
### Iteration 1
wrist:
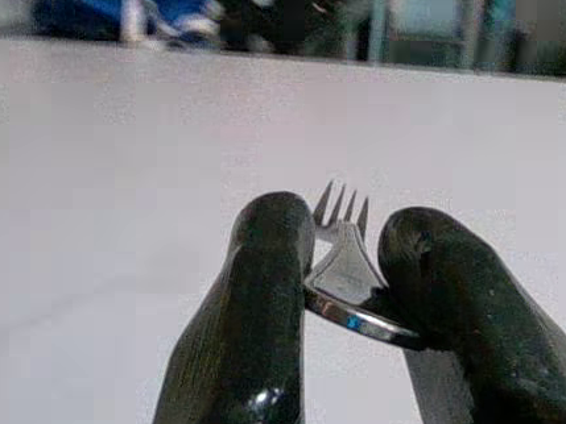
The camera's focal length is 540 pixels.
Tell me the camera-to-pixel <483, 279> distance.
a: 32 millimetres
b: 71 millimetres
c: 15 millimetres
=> b
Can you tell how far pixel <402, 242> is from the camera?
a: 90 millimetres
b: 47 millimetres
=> a
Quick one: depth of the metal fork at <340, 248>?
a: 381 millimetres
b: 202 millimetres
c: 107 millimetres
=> c

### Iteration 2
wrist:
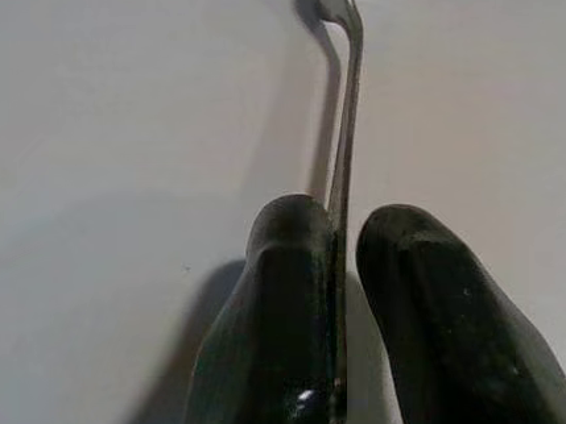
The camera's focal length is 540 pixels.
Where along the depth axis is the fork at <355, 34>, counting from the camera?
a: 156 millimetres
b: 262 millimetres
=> a
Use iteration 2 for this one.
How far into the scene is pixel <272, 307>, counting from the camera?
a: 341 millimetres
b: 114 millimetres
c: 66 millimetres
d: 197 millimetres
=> c
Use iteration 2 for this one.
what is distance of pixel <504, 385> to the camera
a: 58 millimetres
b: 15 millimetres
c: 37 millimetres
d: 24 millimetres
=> a
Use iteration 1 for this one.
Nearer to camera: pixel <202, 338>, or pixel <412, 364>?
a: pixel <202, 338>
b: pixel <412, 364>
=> a
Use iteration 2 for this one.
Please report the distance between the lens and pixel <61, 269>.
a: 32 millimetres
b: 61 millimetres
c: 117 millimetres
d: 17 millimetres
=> c
